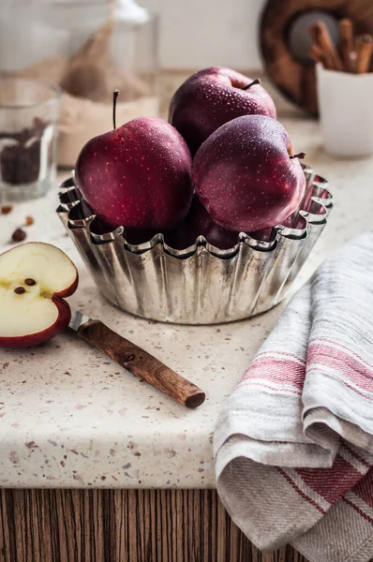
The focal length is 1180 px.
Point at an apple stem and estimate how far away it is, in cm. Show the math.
Location: (114, 105)
Edges: (114, 128), (115, 88)
Span in the image = √((115 − 114)² + (128 − 88)²) = 40 px
Physical span ≈ 2.7 cm
Depth = focal length × physical span / span in the image = 1180 × 2.7 / 40 = 79.7 cm
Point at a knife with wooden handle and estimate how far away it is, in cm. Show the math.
Location: (136, 360)
Edges: (71, 317), (201, 403)
Span in the image = √((201 − 71)² + (403 − 317)²) = 156 px
Physical span ≈ 9.9 cm
Depth = focal length × physical span / span in the image = 1180 × 9.9 / 156 = 74.9 cm
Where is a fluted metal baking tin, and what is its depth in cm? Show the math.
Location: (198, 264)
Edges: (89, 268), (306, 257)
Span in the image = √((306 − 89)² + (268 − 257)²) = 217 px
Physical span ≈ 14.6 cm
Depth = focal length × physical span / span in the image = 1180 × 14.6 / 217 = 79.4 cm
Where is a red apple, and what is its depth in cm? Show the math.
Location: (137, 175)
Edges: (77, 162), (191, 186)
Span in the image = √((191 − 77)² + (186 − 162)²) = 116 px
Physical span ≈ 7.6 cm
Depth = focal length × physical span / span in the image = 1180 × 7.6 / 116 = 77.3 cm
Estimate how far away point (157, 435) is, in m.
0.701
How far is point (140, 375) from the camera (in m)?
0.744
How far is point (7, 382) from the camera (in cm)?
74.7
